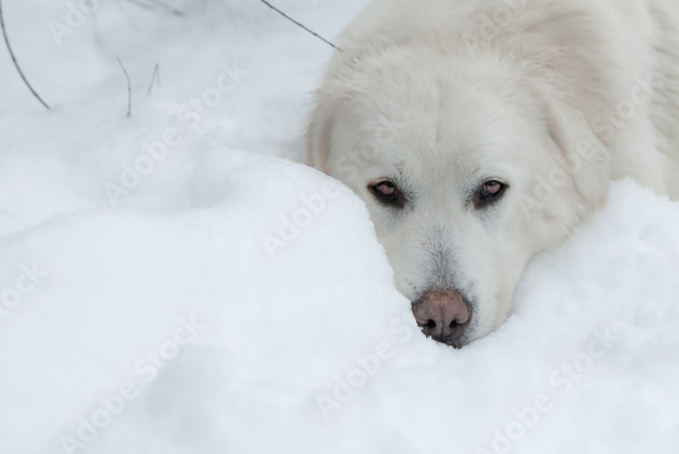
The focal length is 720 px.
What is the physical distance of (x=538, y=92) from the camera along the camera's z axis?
2542 millimetres

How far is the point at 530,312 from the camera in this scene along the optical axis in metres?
2.20

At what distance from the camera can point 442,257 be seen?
2.26 meters

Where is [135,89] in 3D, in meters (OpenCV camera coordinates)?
(-1.00, -0.70, 3.80)

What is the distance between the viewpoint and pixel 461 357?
1913 millimetres

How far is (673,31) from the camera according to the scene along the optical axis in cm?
297

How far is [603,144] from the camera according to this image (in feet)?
8.72

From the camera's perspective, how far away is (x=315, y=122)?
108 inches

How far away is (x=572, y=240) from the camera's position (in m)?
2.53

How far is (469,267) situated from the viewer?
2.24 meters

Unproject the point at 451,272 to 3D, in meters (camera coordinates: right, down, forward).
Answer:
(0.35, 0.14, 2.22)
